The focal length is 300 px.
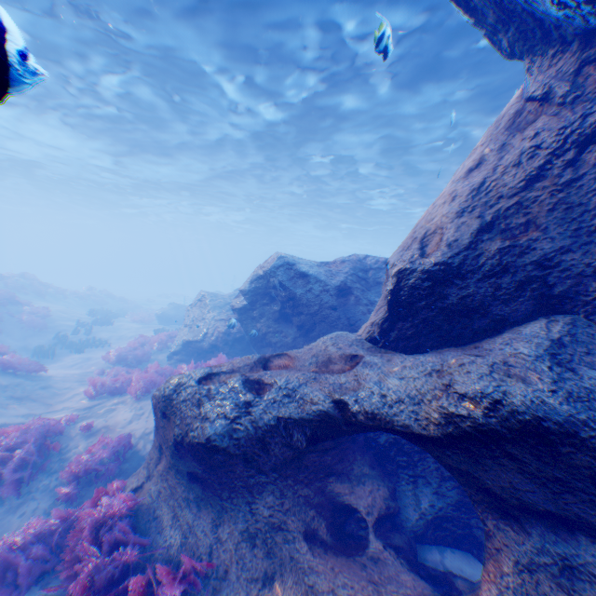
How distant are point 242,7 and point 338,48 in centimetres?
337

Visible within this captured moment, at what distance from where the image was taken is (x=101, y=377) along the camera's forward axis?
10.4 meters

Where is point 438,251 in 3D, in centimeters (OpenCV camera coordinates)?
(202, -66, 430)

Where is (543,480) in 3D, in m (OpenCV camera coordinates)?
(2.59, 1.92, 3.15)

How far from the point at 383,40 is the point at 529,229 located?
3.57 m

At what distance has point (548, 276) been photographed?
3.71 m

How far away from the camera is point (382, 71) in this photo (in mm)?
11297

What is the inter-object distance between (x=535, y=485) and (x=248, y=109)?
16995 mm

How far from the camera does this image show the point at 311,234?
1980 inches

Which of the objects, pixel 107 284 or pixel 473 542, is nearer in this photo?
pixel 473 542

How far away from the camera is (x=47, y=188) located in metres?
36.4

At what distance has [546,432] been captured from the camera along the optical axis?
2975mm

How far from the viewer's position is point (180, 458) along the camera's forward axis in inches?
197

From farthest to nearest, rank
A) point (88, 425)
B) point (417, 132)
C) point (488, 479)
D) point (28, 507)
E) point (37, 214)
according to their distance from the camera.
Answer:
point (37, 214)
point (417, 132)
point (88, 425)
point (28, 507)
point (488, 479)

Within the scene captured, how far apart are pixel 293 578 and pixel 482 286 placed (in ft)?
15.8

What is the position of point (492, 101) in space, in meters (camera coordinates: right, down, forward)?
(8.08, -8.16, 12.41)

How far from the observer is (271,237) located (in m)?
58.4

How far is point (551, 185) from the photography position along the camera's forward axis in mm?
3811

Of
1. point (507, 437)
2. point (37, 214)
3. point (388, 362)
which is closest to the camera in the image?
point (507, 437)

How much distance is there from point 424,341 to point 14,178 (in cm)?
4601

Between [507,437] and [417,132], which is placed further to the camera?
[417,132]

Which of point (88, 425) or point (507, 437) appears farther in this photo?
point (88, 425)

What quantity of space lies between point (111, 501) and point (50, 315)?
1945 cm
